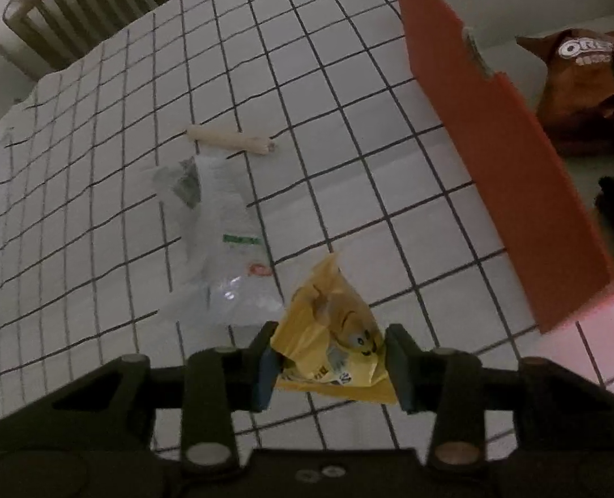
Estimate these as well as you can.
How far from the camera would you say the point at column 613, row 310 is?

It's 7.3 in away.

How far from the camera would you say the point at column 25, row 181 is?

It's 15.7 in away.

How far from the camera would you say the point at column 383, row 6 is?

It's 12.3 in away.

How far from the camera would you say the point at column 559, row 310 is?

It's 6.1 in away.

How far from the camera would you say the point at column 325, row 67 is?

It's 12.1 in away.

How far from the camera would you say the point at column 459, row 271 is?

It's 8.8 in away.

